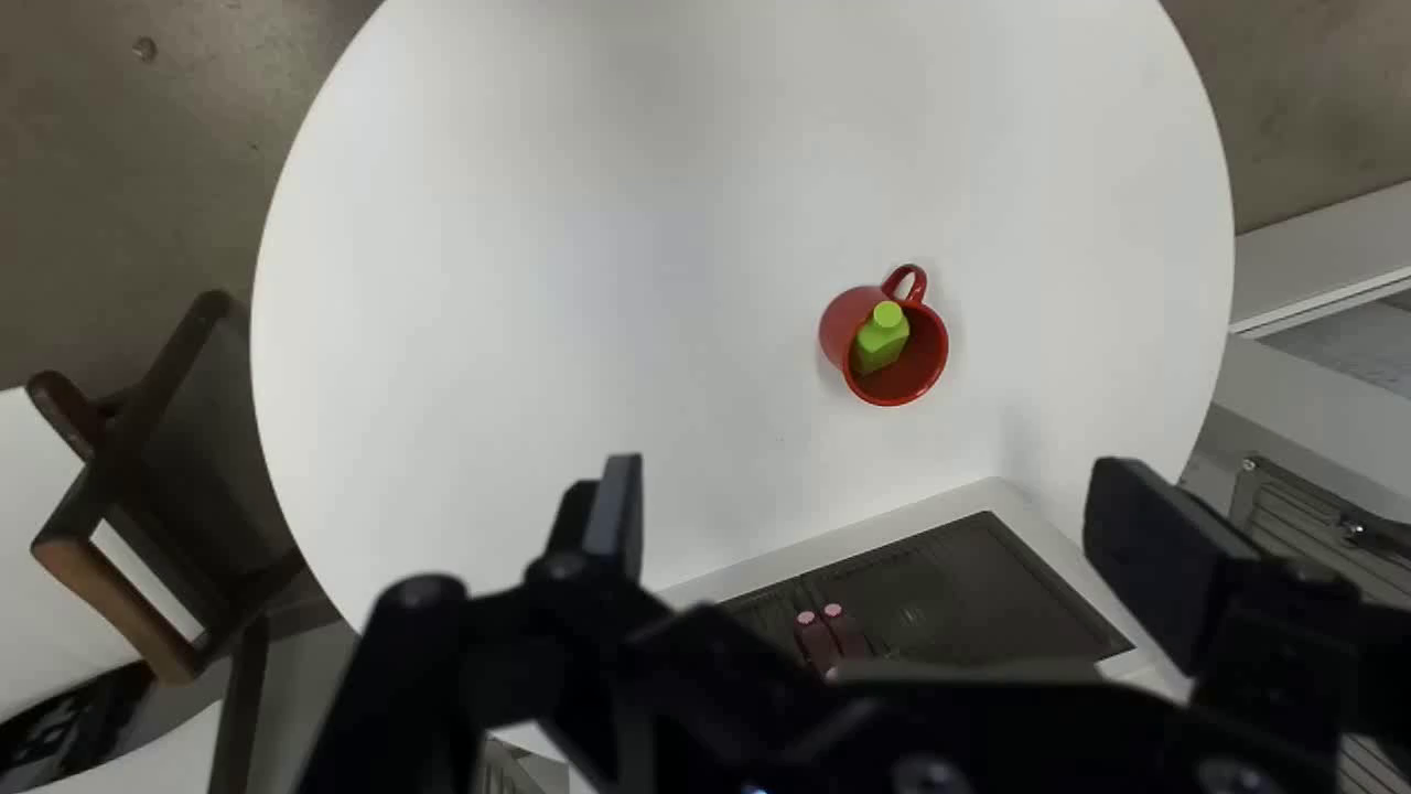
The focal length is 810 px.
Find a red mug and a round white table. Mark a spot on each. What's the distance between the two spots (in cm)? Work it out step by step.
Red mug: at (926, 358), depth: about 66.3 cm
Round white table: at (550, 276), depth: about 65.0 cm
Difference across the image: about 31.3 cm
Depth difference = 66.3 - 65.0 = 1.3 cm
Distance = sqrt(difference across the image^2 + depth difference^2) = sqrt(31.3^2 + 1.3^2) = 31.3 cm
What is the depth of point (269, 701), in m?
1.30
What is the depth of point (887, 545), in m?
0.76
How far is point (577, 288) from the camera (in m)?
0.66
